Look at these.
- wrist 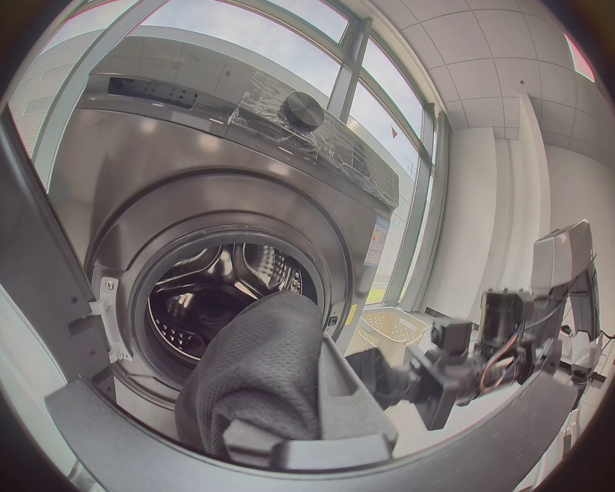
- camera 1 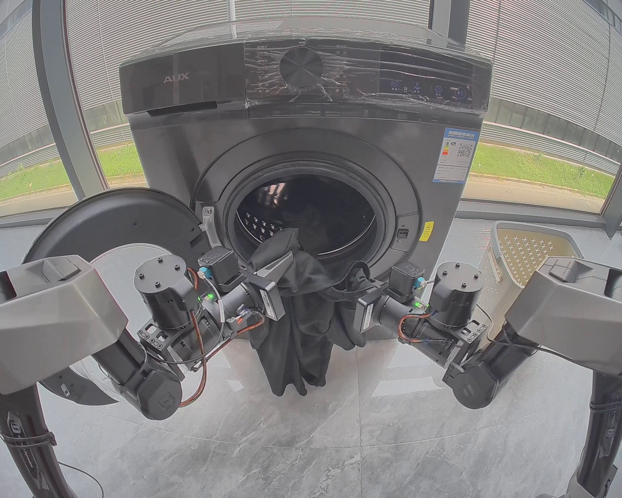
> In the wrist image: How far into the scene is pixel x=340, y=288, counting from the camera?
I'd say 0.34 m.
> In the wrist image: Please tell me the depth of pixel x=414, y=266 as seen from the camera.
1.74 m from the camera.
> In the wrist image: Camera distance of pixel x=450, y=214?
It's 1.61 m away.
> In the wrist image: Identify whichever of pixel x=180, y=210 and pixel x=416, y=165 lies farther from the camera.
It would be pixel x=416, y=165.
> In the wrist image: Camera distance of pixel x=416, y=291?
Its depth is about 1.67 m.
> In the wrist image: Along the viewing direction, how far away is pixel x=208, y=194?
Looks like 0.17 m.
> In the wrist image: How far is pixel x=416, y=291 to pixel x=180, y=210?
It comes to 2.14 m.
